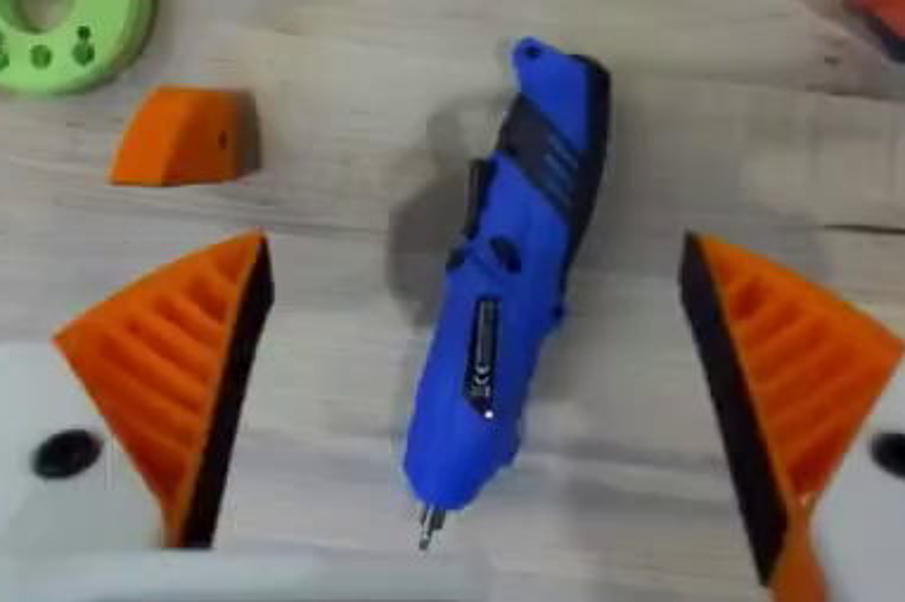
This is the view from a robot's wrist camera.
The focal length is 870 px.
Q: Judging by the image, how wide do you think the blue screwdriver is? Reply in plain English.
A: Something like 50 mm.
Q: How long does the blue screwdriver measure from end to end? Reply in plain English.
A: I'd say 198 mm.
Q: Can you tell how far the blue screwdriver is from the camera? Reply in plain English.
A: 356 mm.
